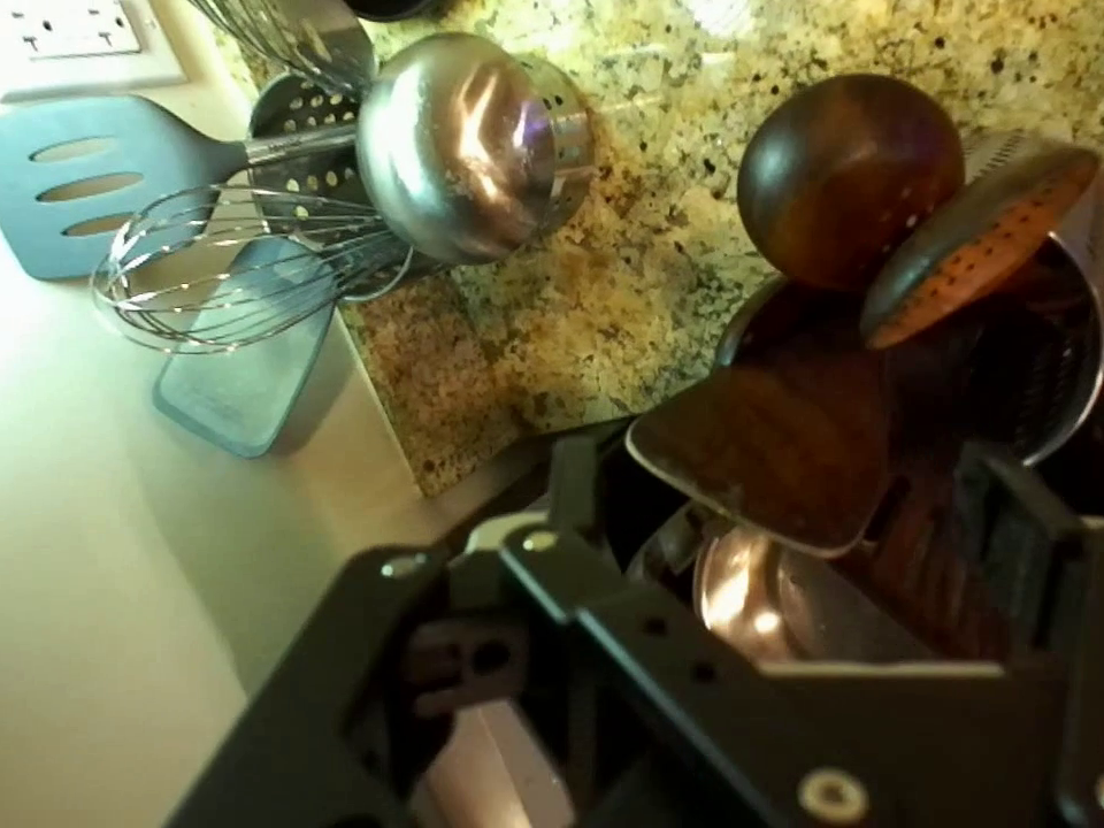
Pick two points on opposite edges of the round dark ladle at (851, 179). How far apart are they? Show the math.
Actual span ≈ 5.8 cm
Edge pixels: (781, 105), (901, 233)
Span in pixels = √((901 − 781)² + (233 − 105)²) = 175 px
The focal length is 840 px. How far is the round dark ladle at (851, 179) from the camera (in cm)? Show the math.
Distance from the camera = focal length × actual span / span in pixels = 840 × 5.8 / 175 = 27.8 cm
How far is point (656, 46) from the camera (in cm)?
51.0
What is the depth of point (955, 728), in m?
0.085
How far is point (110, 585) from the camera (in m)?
0.441
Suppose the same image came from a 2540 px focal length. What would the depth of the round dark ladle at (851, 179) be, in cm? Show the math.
Distance from the camera = focal length × actual span / span in pixels = 2540 × 5.8 / 175 = 84.2 cm
